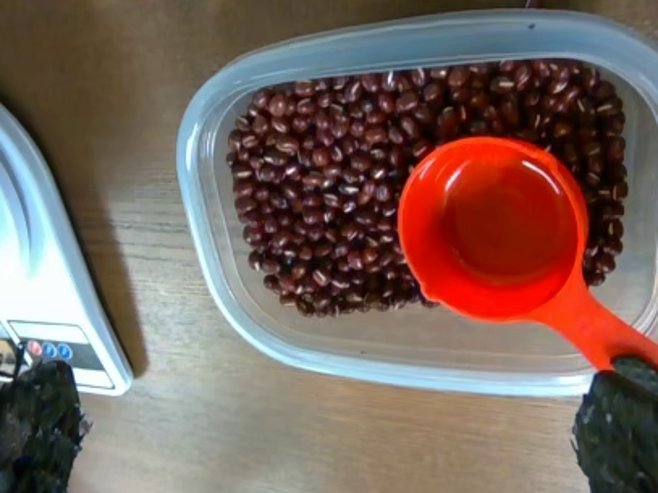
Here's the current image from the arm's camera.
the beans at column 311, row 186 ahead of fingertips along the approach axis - 10.5 centimetres
